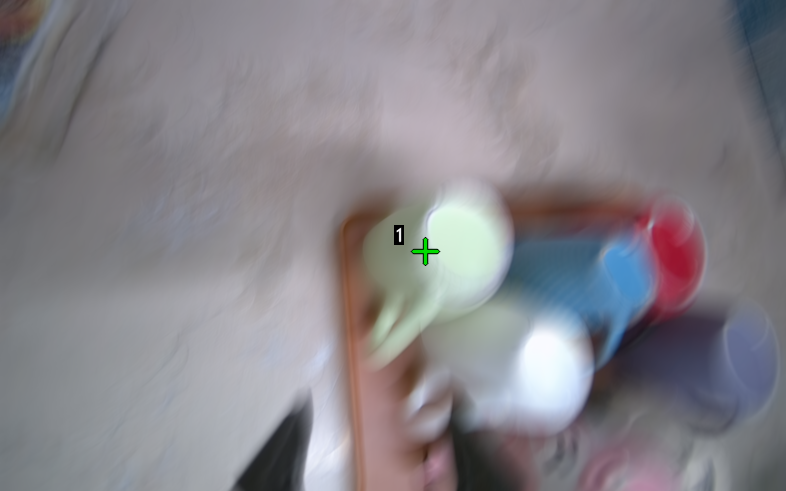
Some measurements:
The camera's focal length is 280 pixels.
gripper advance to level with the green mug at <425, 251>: 6.6 cm.
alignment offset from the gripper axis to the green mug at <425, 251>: Right by 2.7 cm and up by 1.6 cm.
